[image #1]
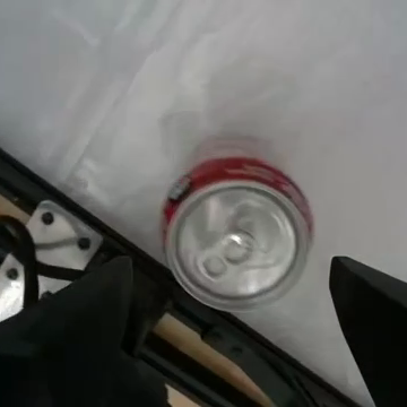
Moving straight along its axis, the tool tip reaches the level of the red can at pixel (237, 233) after 0.09 meters.
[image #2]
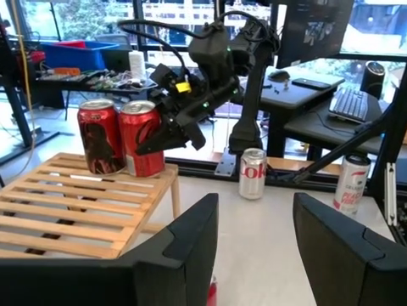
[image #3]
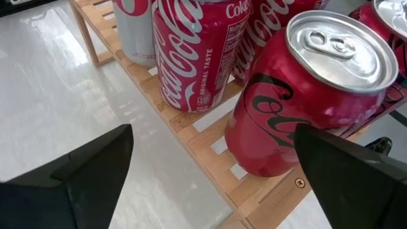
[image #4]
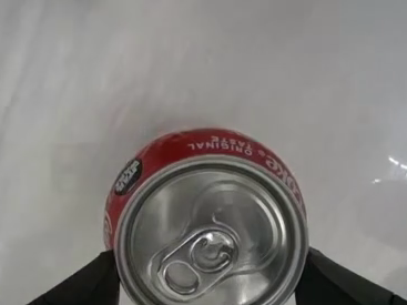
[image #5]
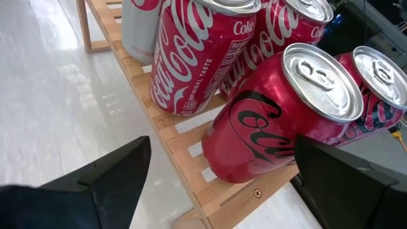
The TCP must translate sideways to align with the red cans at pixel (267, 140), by 0.03 meters right.
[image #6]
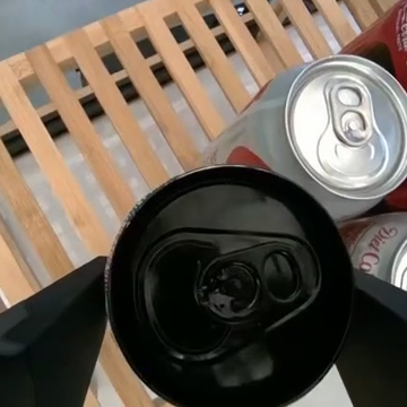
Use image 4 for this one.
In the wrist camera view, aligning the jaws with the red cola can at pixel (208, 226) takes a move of 0.00 meters right and 0.02 meters up.
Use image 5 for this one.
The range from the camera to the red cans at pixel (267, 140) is 0.12 meters.
